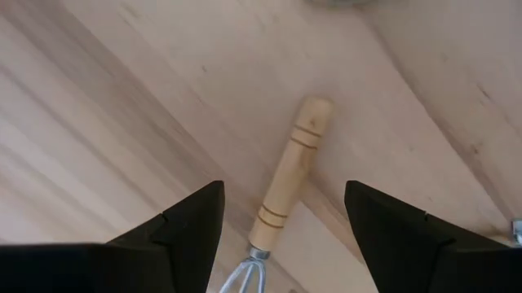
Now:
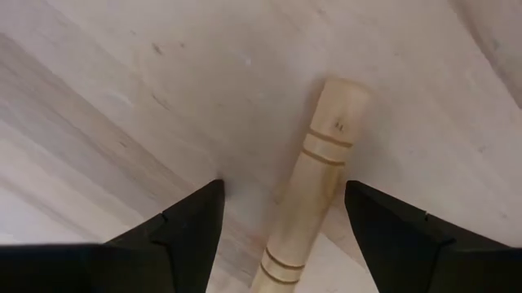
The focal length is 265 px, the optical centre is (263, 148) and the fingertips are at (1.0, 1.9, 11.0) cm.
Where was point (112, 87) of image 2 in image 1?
[174, 92]
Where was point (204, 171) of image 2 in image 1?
[224, 150]
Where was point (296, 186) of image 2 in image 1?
[285, 161]
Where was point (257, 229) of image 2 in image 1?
[255, 194]
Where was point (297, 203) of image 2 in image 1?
[284, 172]
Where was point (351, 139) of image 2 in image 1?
[321, 132]
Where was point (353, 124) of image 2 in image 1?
[322, 123]
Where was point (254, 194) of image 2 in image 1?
[254, 168]
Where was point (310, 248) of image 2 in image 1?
[292, 204]
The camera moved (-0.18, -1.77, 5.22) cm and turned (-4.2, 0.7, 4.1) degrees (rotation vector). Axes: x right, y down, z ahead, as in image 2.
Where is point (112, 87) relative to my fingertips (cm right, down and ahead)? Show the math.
Same point in image 1: (174, 92)
Lens distortion: small
Corrected for the turn = (174, 92) rotated by (4.2, -0.7, -4.1) degrees = (164, 78)
Disparity in x = 164 − 112 = 52 px
Pixels from centre = 164 − 263 = -99 px
Depth = (focal length × move right − pixels from centre × move ahead) ÷ disparity = (265 × (-0.18) − (-99) × 5.22) ÷ 52 = (-47.7 − (-516.78)) ÷ 52 = 469.08 ÷ 52 = 9.0 cm
Right of the camera = (x − centre x) × depth ÷ focal length = (112 − 263) × 9.0 ÷ 265 = -5.1 cm
Down from the camera = (y − centre y) × depth ÷ focal length = (87 − 148) × 9.0 ÷ 265 = -2.1 cm
From the fingertips = (right, down, depth) − fingertips = (-5.1, -2.1, 9.0) − (1.0, 1.9, 11.0) = (-6.1, -4.0, -2.0) cm
Is that point where the fingertips would close? no
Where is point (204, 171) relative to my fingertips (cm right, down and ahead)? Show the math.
Same point in image 1: (224, 150)
Lens distortion: small
Corrected for the turn = (224, 150) rotated by (4.2, -0.7, -4.1) degrees = (220, 133)
Disparity in y = 133 − 171 = -38 px
Pixels from centre = 133 − 148 = -15 px
Depth = (focal length × move down − pixels from centre × move ahead) ÷ disparity = (265 × (-1.77) − (-15) × 5.22) ÷ (-38) = (-469.05 − (-78.3)) ÷ (-38) = -390.75 ÷ (-38) = 10.3 cm
Right of the camera = (x − centre x) × depth ÷ focal length = (204 − 263) × 10.3 ÷ 265 = -2.3 cm
Down from the camera = (y − centre y) × depth ÷ focal length = (171 − 148) × 10.3 ÷ 265 = 0.9 cm
From the fingertips = (right, down, depth) − fingertips = (-2.3, 0.9, 10.3) − (1.0, 1.9, 11.0) = (-3.3, -1.0, -0.7) cm
Is that point where the fingertips would close? maybe
